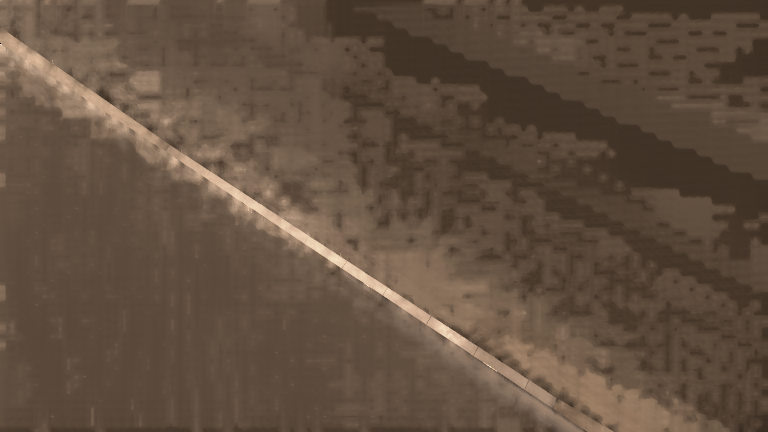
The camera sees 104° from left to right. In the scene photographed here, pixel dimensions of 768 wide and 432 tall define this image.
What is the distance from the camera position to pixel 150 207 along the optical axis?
92mm

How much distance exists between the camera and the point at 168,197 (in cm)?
13.6

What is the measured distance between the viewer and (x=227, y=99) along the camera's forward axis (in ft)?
0.838

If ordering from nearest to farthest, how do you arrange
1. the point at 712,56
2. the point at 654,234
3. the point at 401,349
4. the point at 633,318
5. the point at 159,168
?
the point at 712,56
the point at 654,234
the point at 401,349
the point at 633,318
the point at 159,168

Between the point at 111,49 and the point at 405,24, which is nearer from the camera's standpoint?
the point at 405,24

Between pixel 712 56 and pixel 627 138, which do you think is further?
pixel 627 138

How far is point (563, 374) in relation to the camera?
0.606 meters

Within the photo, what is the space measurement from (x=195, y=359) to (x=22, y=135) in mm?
93

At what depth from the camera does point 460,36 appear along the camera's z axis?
0.075m

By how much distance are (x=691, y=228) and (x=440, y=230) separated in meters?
0.151

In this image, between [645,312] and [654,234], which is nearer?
[654,234]

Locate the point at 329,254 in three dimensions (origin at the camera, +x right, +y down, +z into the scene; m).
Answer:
(-0.481, 0.339, 2.649)

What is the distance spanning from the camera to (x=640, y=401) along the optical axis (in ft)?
1.224

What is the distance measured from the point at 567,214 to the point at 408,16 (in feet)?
0.296

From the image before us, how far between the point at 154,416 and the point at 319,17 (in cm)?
11.1

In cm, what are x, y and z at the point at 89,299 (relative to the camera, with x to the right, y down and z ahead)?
(-3.1, 0.9, 3.1)

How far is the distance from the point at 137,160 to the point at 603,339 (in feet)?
1.212

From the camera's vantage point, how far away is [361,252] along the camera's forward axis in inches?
34.33

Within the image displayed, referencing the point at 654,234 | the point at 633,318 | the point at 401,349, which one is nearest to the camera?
the point at 654,234

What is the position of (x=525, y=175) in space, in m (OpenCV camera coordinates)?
(0.052, -0.015, 0.110)

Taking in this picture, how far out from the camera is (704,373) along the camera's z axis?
0.575ft

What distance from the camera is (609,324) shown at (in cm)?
19.6

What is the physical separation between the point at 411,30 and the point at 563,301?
0.671ft
